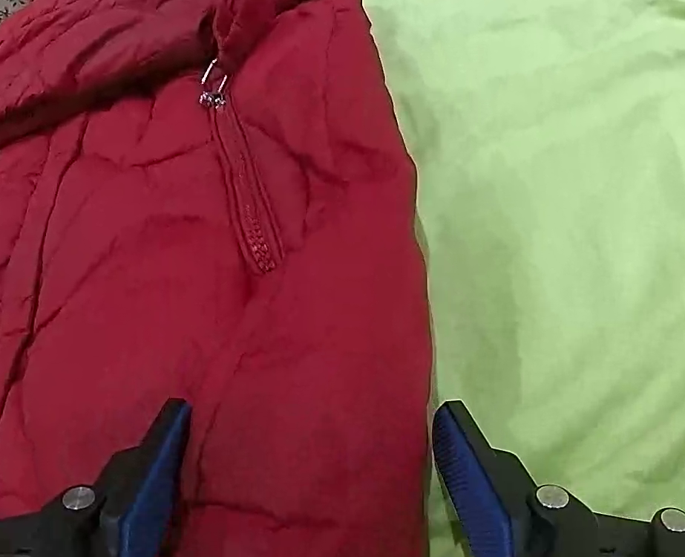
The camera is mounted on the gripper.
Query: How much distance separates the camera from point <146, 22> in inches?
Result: 9.9
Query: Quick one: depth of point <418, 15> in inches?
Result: 10.3
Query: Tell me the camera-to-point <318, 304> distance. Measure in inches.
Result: 5.6
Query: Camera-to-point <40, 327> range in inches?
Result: 7.5
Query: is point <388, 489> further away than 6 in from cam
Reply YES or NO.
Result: NO
